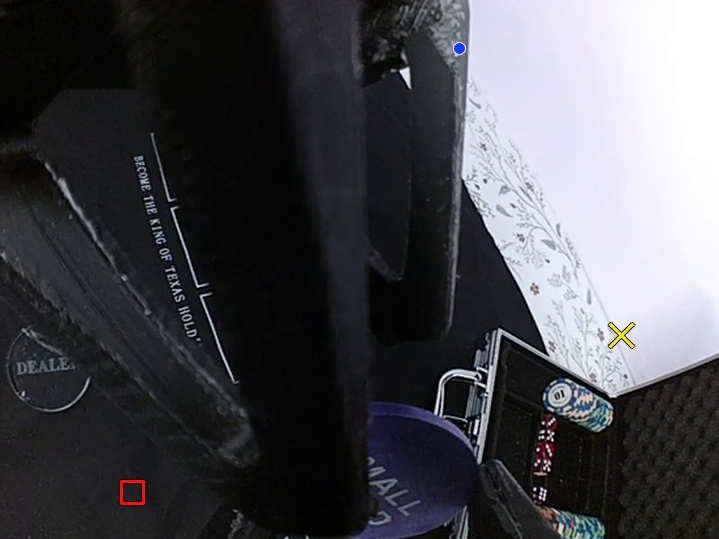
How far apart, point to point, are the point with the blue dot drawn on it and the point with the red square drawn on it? 29.5 cm.
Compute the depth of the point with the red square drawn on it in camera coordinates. 23.5 cm.
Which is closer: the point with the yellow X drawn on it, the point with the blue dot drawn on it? The point with the blue dot drawn on it.
